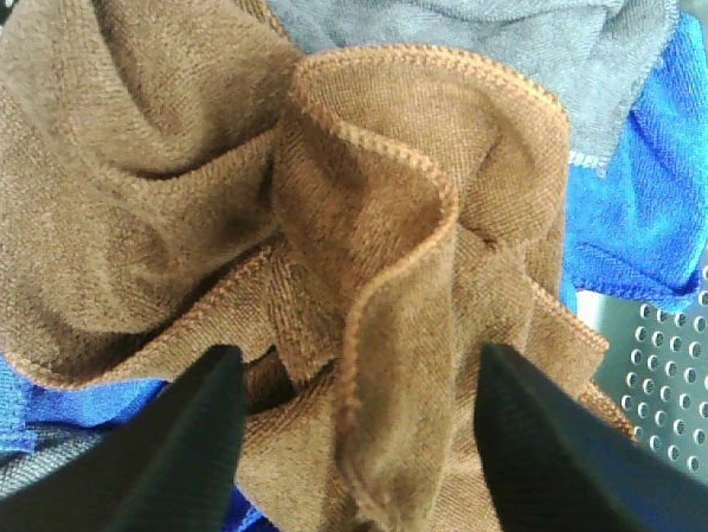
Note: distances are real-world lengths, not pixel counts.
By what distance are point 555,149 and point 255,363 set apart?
0.107 m

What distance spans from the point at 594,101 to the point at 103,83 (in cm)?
17.5

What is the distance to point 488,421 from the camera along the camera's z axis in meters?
0.114

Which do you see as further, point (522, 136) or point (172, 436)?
point (522, 136)

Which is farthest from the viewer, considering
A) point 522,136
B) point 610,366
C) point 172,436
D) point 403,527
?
point 610,366

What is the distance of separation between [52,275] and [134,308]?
2.4 cm

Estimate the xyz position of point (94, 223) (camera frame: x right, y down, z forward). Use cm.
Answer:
(-6.7, -1.1, 15.3)

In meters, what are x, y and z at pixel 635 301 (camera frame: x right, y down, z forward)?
(0.126, 0.016, 0.263)

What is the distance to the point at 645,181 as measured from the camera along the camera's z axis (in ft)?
0.773

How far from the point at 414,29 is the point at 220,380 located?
15.5 cm

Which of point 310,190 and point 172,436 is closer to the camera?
point 172,436

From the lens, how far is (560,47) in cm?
20.7

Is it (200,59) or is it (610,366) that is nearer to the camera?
(200,59)

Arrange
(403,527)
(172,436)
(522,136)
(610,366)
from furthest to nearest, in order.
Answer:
(610,366)
(522,136)
(403,527)
(172,436)

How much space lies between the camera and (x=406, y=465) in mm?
133

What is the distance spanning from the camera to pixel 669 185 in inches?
9.12

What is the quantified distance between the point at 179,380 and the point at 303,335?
6.5 cm

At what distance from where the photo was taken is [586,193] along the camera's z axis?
0.761 ft

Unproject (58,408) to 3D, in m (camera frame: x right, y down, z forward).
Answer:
(-0.099, 0.048, 0.203)

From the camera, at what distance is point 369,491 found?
0.376 feet

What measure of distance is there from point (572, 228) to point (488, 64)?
0.108 meters

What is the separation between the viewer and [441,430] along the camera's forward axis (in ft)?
0.491

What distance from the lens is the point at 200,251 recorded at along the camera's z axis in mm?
153
